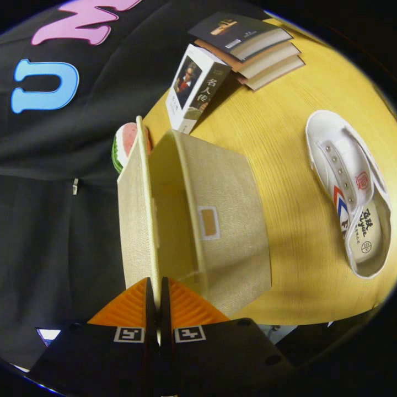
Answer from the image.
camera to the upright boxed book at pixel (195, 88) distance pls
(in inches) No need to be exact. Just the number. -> 13
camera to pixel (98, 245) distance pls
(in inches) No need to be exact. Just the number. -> 37
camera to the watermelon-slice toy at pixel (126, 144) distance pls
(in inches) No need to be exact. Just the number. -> 21
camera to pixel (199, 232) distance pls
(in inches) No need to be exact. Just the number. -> 7
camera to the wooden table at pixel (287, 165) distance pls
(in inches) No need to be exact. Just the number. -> 11
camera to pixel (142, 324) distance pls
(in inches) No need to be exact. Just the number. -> 3
